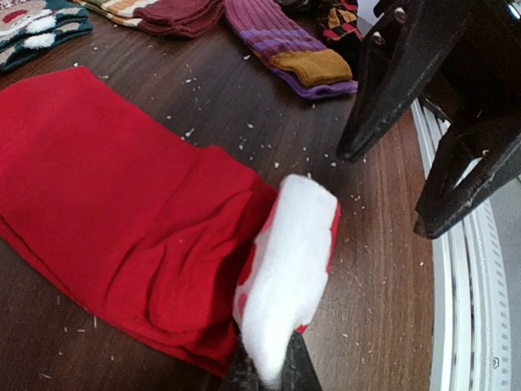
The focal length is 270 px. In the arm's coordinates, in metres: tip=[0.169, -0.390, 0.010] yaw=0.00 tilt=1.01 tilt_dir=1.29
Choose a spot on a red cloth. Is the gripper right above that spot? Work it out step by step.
Red cloth: at (140, 221)
Spot straight below the gripper: (270, 343)
Offset right in the image ~ -0.053 m
Offset up in the image ~ 0.042 m
Image right, in the arm's axes = (cos(yaw), sin(yaw)) = (cos(0.00), sin(0.00)) = (1.000, 0.000)
Image up, in the arm's axes = (-sin(yaw), cos(yaw)) = (0.000, 1.000)
Move = offset right * image right + offset up * image up = -0.053 * (1.000, 0.000) + 0.042 * (0.000, 1.000) = (-0.053, 0.042) m
Goal = tip + move = (0.169, -0.390) + (-0.053, 0.042) = (0.116, -0.348) m
Length of the move = sqrt((-0.053)**2 + 0.042**2) = 0.068 m
Lined up (within 0.02 m)? 0.068 >= 0.02, so no
